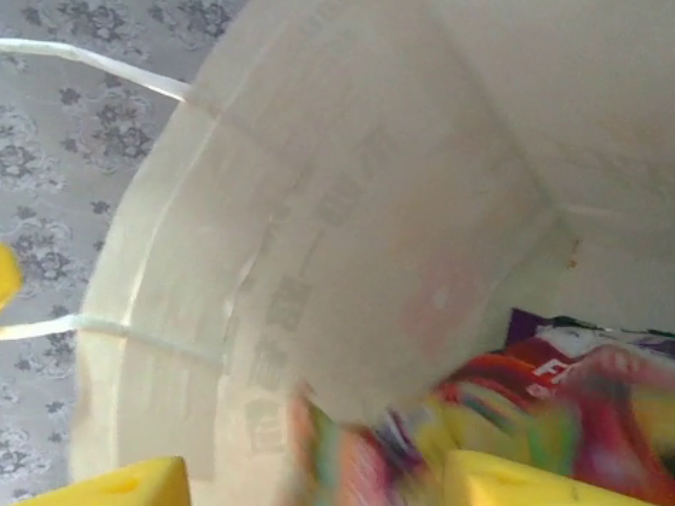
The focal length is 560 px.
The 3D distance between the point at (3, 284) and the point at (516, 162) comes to 209 millimeters.
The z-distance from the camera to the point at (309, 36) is 167 millimeters.
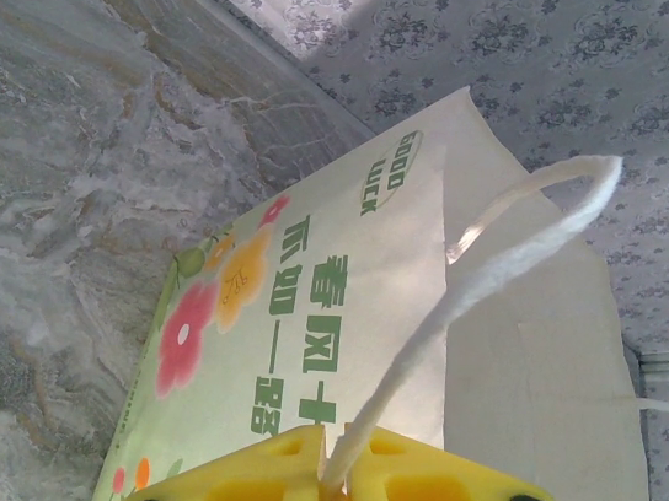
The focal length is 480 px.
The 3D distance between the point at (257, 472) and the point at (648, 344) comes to 1027 millimeters.
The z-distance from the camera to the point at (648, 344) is 894 millimeters.
